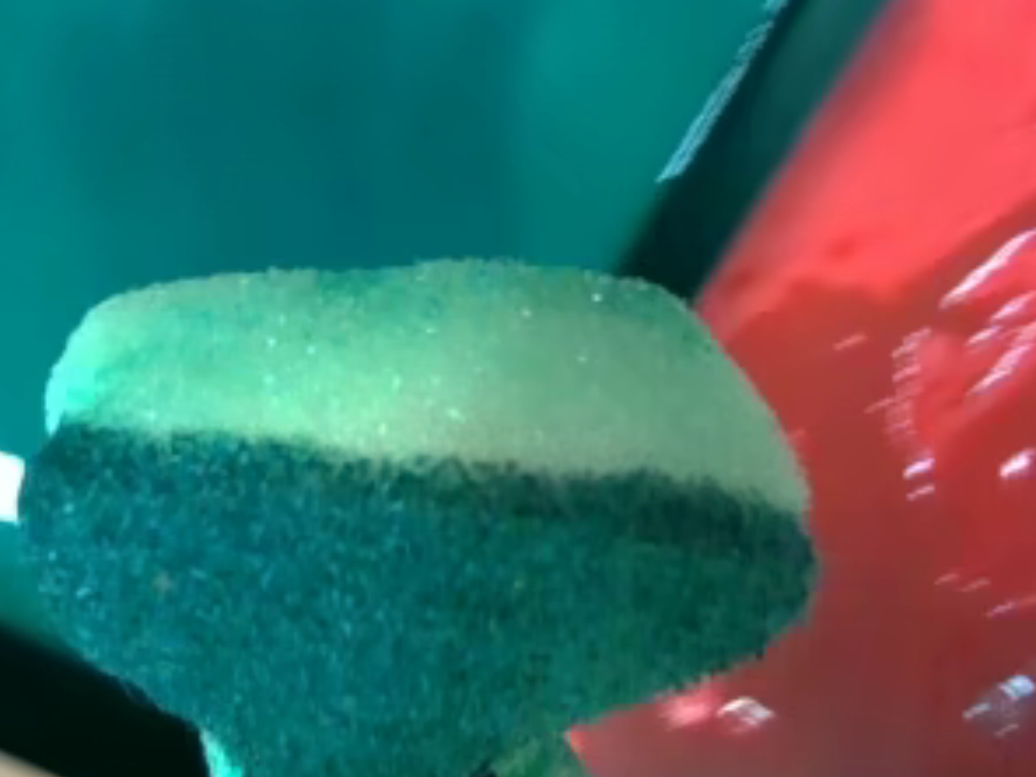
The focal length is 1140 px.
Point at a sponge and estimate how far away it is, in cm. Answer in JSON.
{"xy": [411, 505], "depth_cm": 6.5}
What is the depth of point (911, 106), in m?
0.243
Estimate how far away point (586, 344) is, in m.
0.072
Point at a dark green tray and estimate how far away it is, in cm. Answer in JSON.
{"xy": [463, 26], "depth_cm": 24.1}
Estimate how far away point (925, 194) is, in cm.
24.9
